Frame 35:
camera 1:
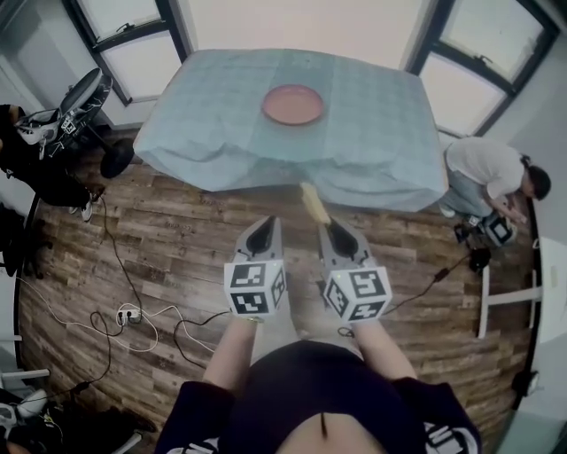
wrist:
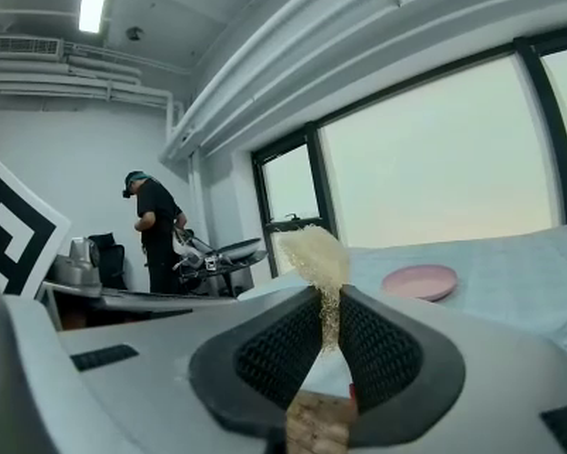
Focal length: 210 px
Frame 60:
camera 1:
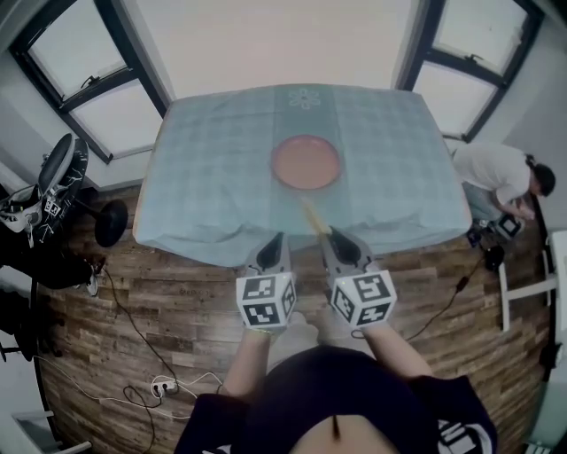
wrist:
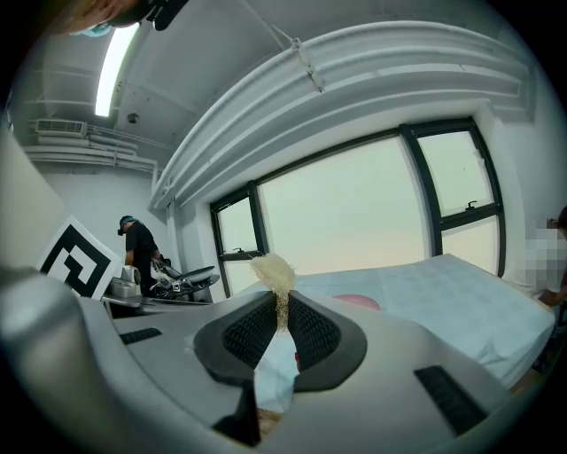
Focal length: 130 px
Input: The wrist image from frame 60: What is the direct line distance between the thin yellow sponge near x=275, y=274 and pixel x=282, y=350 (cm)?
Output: 38.4
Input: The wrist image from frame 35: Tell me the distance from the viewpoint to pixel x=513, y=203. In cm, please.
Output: 78.8
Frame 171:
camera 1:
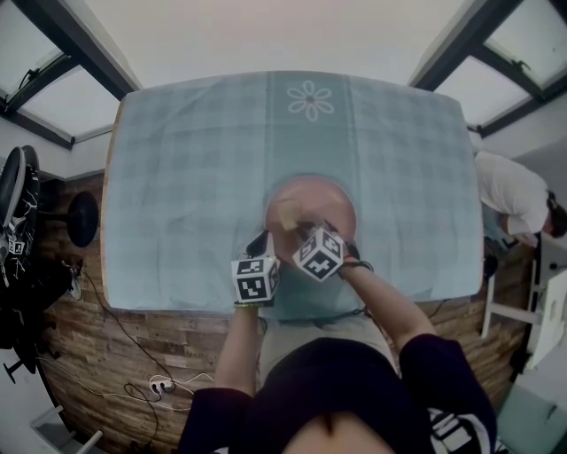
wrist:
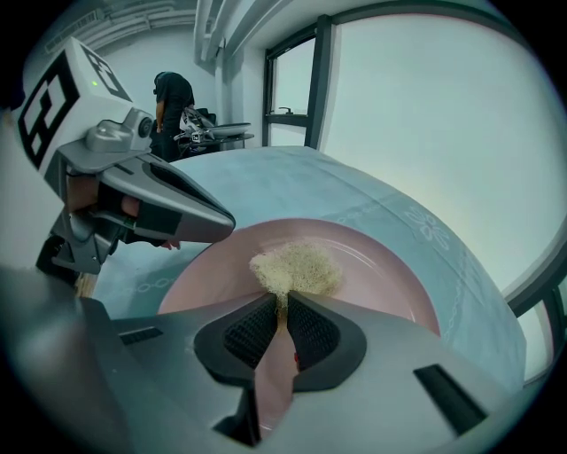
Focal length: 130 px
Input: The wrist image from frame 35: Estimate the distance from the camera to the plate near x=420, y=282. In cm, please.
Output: 62.4
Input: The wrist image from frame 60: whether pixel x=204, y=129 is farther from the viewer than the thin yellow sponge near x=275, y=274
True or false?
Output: True
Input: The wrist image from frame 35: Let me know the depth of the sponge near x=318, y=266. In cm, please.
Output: 11.3
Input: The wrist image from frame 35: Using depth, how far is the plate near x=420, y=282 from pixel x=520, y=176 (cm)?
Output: 98.1
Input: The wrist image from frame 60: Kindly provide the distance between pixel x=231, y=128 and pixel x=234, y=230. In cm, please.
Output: 133.1
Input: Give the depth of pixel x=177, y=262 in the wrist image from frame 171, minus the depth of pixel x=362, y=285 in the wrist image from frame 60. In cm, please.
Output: -45.2
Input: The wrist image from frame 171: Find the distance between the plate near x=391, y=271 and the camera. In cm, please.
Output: 12.7
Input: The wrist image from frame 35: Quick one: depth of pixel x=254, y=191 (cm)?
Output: 249.9
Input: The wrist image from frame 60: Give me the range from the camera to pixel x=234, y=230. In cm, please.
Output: 189.6
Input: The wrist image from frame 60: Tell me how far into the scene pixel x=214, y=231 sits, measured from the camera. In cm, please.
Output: 204.1
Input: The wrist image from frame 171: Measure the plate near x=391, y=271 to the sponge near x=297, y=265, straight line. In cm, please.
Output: 11.4
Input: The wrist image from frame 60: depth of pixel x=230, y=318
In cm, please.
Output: 6.0
